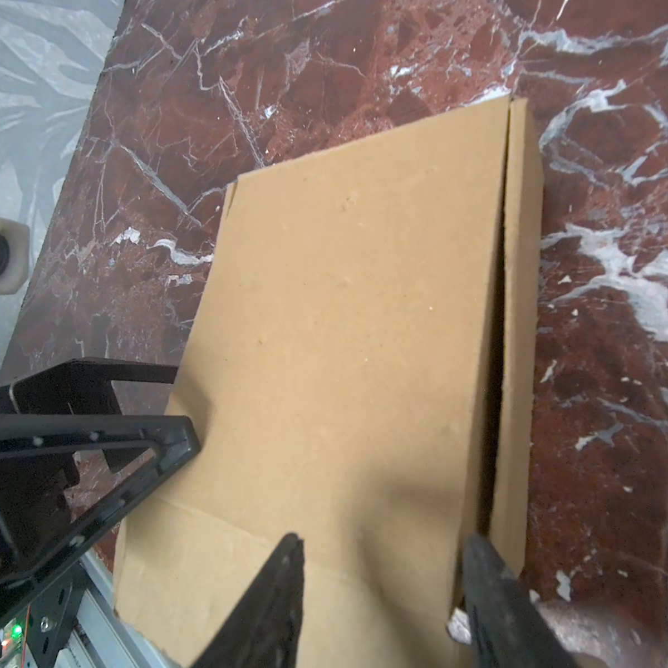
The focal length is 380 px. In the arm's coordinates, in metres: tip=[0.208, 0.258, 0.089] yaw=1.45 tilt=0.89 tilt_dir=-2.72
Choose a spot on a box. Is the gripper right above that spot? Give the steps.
Box: pixel (353, 388)
Going straight down, the gripper lands at: (398, 541)
Offset right in the picture: about -0.017 m
Offset up in the picture: about 0.041 m
Picture right, in the arm's axes = (cos(yaw), sin(yaw)) = (cos(1.45), sin(1.45)) = (0.121, 0.993)
Picture up, in the arm's axes = (-sin(yaw), cos(yaw)) = (-0.993, 0.121)
Move = offset right * picture right + offset up * picture up = -0.017 * (0.121, 0.993) + 0.041 * (-0.993, 0.121) = (-0.043, -0.012) m
Target = tip + move = (0.208, 0.258) + (-0.043, -0.012) = (0.165, 0.246) m
Distance to move = sqrt((-0.043)^2 + (-0.012)^2) = 0.045 m
Lined up (within 0.02 m)? 0.045 >= 0.02, so no
